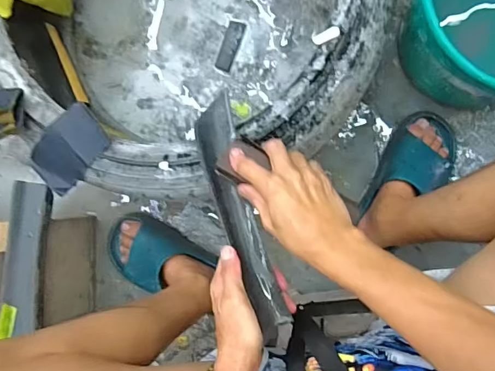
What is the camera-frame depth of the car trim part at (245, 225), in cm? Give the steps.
Opposite edges: (208, 105), (279, 352)
Actual size parallel to the image plane ≈ 28.6 cm
Size in the image = √((279 - 208)² + (352 - 105)²) = 257 px
Focal length ≈ 440 px
Distance from the camera = focal length × actual size / size in the image = 440 × 28.6 / 257 = 49.0 cm
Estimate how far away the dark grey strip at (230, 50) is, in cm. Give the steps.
Opposite edges: (239, 21), (221, 72)
Actual size parallel to the image plane ≈ 9.6 cm
Size in the image = √((239 - 221)² + (72 - 21)²) = 54 px
Distance from the camera = focal length × actual size / size in the image = 440 × 9.6 / 54 = 78.2 cm
